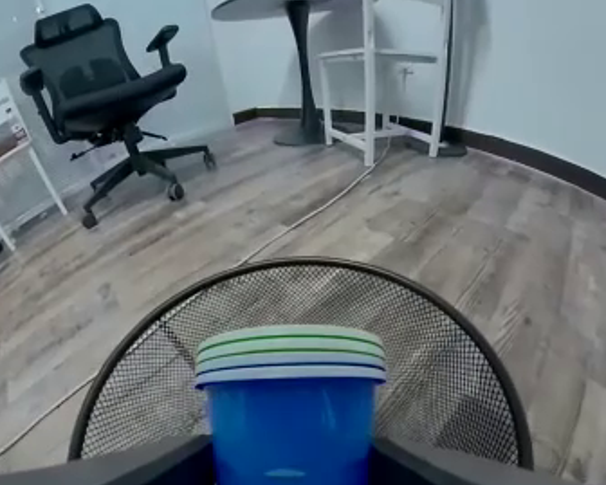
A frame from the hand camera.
depth at the spot at (264, 89): 211.1 centimeters
point-to-point distance the spot at (100, 384)–the spot at (83, 139): 135.5 centimeters
the spot at (358, 307) range from camera: 49.0 centimeters
